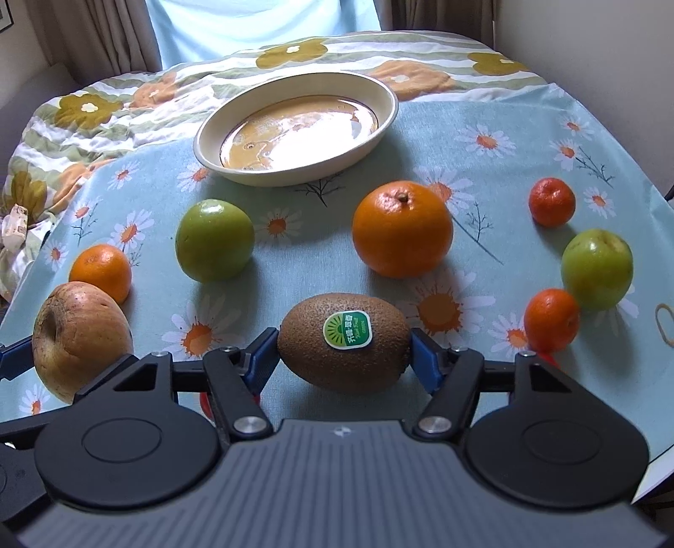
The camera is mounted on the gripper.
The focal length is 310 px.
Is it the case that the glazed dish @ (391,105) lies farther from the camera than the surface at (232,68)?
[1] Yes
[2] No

2

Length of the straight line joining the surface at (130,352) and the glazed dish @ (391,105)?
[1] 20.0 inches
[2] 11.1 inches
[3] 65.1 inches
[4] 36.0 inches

2

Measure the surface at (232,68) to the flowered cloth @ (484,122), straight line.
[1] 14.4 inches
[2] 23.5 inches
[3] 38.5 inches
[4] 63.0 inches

3

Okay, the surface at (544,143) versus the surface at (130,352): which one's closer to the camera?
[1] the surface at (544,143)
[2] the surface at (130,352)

2

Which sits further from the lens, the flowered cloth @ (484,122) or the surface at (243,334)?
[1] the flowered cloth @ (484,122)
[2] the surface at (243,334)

1

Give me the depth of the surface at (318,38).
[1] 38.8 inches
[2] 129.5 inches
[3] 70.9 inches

1

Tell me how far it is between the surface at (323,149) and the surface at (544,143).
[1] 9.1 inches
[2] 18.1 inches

1

